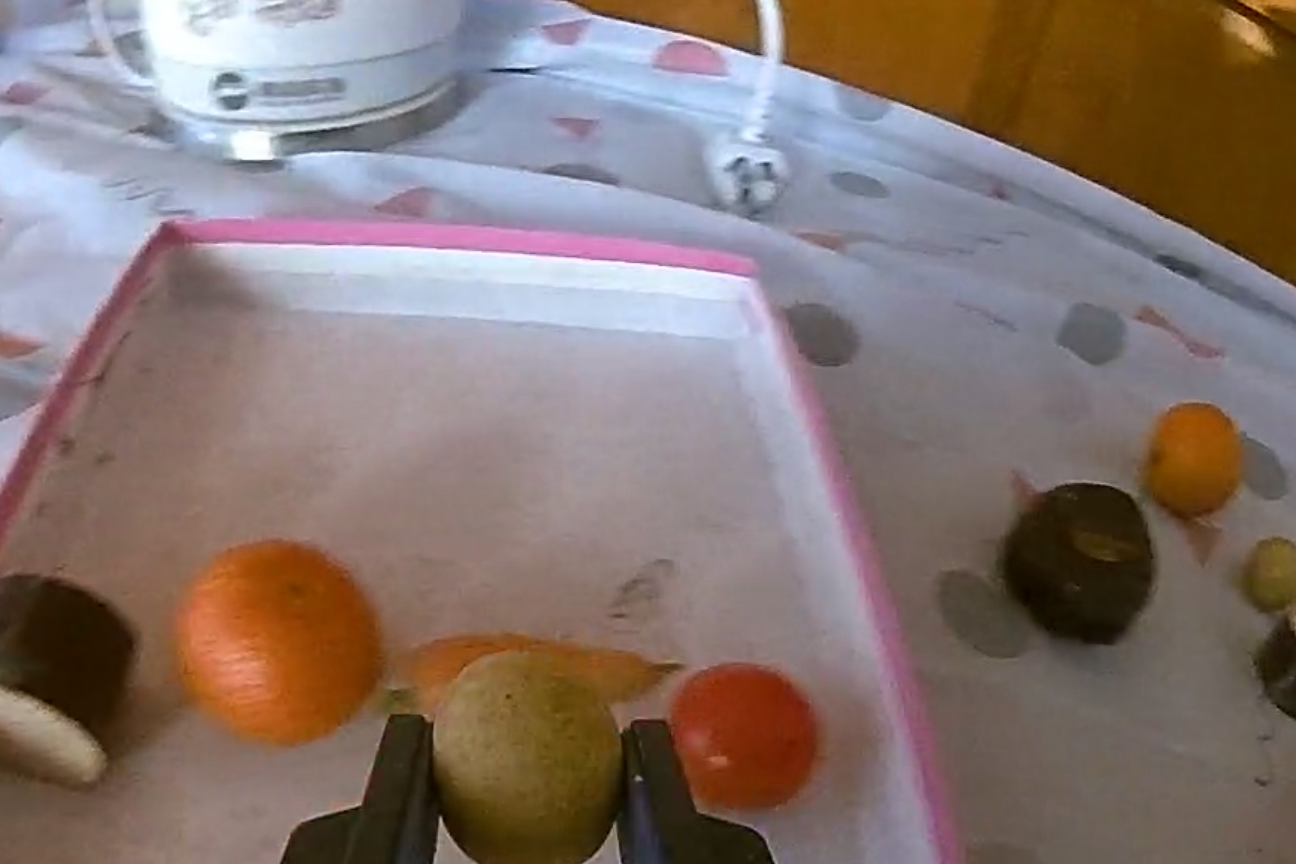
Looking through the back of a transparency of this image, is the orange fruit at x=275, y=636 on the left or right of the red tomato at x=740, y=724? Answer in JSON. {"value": "right"}
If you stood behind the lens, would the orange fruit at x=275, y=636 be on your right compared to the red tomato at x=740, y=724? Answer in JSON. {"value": "no"}
